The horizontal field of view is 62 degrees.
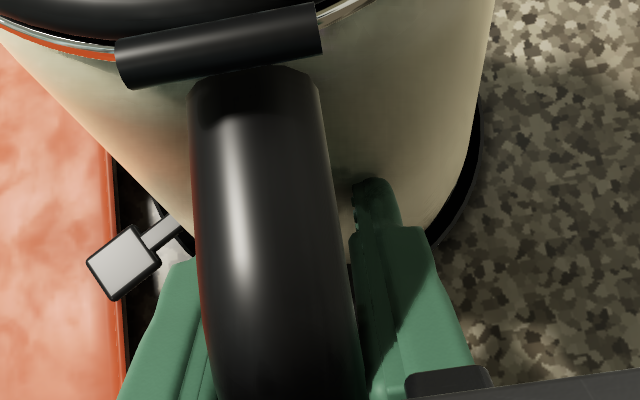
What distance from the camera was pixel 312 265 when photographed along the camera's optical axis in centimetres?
7.7

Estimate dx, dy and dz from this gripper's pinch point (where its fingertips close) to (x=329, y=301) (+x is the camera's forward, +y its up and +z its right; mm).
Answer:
(-76, -6, 5)

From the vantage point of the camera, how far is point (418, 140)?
0.466 ft

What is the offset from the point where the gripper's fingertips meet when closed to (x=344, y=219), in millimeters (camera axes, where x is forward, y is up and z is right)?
(14, 3, 12)

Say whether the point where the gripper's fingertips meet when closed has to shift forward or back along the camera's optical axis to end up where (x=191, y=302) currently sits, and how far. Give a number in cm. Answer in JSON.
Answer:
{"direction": "back", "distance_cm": 4.7}

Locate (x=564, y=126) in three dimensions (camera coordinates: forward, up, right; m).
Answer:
(0.290, 0.040, 0.133)

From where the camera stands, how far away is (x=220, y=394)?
0.262ft

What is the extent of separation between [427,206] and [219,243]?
0.473 ft

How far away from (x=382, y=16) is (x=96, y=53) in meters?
0.046

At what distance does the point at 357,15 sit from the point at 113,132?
62 mm

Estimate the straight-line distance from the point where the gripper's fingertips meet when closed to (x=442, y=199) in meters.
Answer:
0.093

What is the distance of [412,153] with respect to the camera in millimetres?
147

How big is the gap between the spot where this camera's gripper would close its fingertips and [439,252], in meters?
0.147

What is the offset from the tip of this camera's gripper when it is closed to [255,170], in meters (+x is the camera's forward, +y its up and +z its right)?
(-0.074, 0.014, -0.006)

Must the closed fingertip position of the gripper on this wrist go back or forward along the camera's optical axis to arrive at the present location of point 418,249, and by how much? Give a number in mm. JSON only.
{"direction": "back", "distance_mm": 44}

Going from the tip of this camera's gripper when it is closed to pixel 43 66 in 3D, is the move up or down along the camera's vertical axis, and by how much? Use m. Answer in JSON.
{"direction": "up", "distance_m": 0.033}

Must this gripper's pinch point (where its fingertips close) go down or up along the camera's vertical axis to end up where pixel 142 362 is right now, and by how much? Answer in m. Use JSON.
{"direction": "down", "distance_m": 0.019}

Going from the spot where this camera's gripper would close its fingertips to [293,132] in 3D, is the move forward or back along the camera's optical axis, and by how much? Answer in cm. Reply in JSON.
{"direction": "back", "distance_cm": 7.0}

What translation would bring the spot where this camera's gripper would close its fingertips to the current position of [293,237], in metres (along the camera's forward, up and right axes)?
(-0.076, 0.004, 0.000)

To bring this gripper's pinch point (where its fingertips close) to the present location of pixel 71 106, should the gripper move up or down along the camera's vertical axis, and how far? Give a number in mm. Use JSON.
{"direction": "up", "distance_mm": 29}
